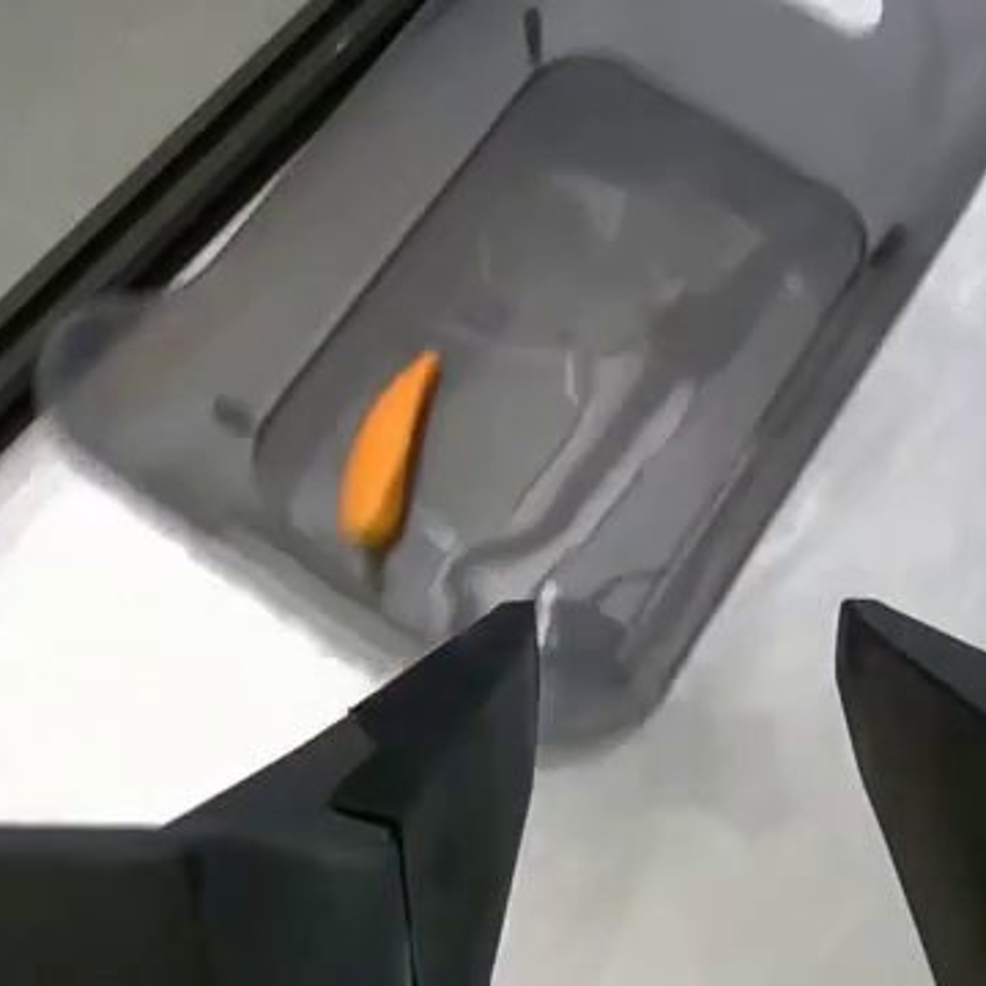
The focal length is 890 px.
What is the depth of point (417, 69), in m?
0.262
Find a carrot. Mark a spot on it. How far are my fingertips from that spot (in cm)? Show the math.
Where the fingertips would meet: pixel (689, 657), depth ~ 11.0 cm
Carrot: pixel (384, 450), depth ~ 23.5 cm
Forward = object depth - fingertip depth = 23.5 - 11.0 = 12.5 cm
Right of the fingertips ~ -6.9 cm
Down from the fingertips ~ -3.3 cm
Total distance = sqrt(forward**2 + right**2 + down**2) = sqrt(12.5**2 + (-6.9)**2 + (-3.3)**2) = 14.7 cm
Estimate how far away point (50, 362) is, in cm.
16.8
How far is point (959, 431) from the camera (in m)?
0.256
